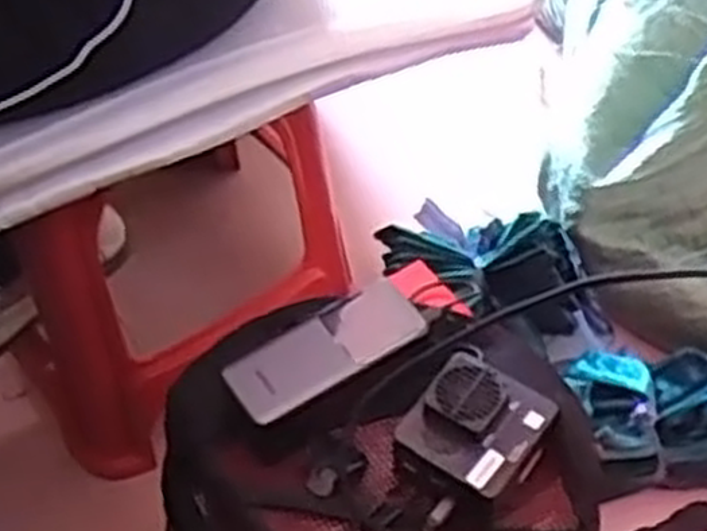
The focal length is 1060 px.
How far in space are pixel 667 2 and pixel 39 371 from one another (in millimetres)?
735

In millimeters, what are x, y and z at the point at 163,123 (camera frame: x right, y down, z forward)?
(-128, -96, 709)

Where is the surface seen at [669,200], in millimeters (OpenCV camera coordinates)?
(310, -64, 1052)

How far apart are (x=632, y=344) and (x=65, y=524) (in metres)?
0.594

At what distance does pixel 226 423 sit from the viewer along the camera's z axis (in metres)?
0.684

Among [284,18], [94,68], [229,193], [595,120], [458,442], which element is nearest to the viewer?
[458,442]

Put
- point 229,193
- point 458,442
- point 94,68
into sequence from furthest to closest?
point 229,193 > point 94,68 > point 458,442

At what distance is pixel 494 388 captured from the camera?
638 mm

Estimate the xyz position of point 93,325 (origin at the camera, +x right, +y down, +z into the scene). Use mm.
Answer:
(-234, 54, 942)

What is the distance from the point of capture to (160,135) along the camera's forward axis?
2.331 feet

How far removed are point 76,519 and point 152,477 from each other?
85 millimetres

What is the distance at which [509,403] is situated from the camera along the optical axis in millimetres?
639

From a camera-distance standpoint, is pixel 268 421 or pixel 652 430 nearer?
pixel 268 421

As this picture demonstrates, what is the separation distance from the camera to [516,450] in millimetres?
623

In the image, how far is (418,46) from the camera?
0.785m

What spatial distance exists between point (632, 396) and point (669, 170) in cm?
22.6

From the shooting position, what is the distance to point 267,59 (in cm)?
72.9

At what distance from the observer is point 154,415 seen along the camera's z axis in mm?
1008

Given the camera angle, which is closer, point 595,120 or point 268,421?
point 268,421

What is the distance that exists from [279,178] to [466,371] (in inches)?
28.71

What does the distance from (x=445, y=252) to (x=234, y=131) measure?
1.351ft

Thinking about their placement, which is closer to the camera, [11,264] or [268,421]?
[268,421]

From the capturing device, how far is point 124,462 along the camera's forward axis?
3.420ft
